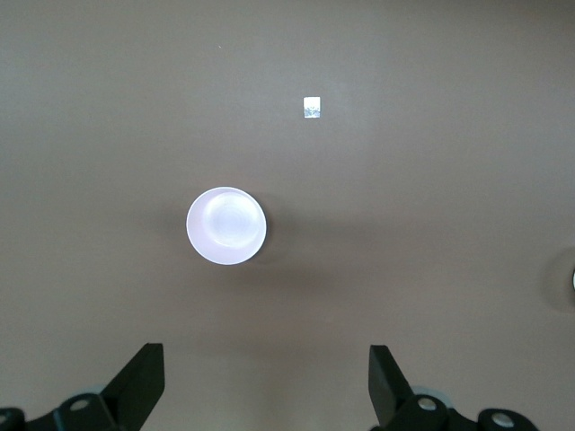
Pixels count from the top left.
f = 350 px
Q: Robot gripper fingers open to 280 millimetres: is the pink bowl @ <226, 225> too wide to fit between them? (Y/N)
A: N.
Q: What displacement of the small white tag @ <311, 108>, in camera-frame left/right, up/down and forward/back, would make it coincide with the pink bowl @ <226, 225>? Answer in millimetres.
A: Left by 136 millimetres / down by 181 millimetres / forward by 39 millimetres.
